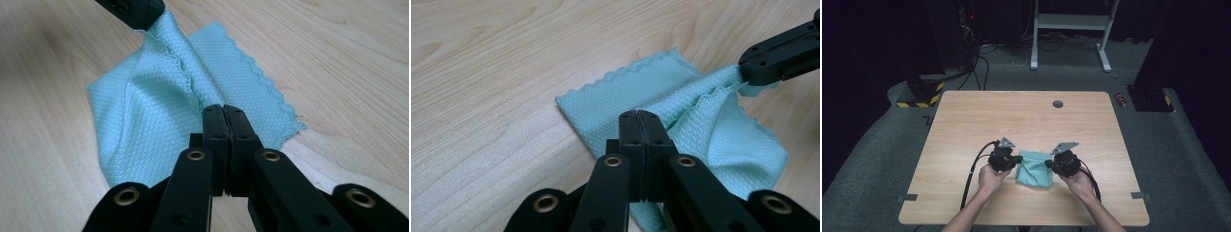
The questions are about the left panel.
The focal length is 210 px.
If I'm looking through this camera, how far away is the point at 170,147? 11.3 centimetres
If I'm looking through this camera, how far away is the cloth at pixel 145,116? 11.9 centimetres
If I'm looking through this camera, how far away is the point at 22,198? 14.5 centimetres
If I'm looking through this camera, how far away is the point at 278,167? 6.5 centimetres
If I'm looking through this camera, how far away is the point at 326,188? 14.2 centimetres
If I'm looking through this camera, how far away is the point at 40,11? 21.9 centimetres
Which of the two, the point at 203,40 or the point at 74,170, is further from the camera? the point at 203,40
